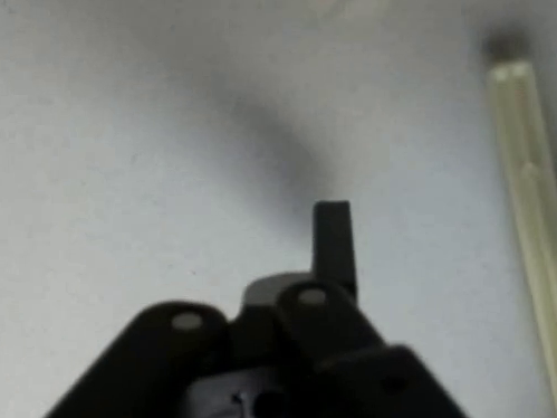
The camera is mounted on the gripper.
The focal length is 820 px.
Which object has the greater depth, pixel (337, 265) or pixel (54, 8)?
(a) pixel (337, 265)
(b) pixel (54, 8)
(b) pixel (54, 8)
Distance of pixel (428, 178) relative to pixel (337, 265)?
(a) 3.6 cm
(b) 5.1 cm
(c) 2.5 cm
(a) 3.6 cm
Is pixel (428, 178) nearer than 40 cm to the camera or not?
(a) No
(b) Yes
(b) Yes
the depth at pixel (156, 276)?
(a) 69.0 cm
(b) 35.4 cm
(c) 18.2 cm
(c) 18.2 cm
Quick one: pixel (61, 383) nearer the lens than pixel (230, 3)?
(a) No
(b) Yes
(a) No
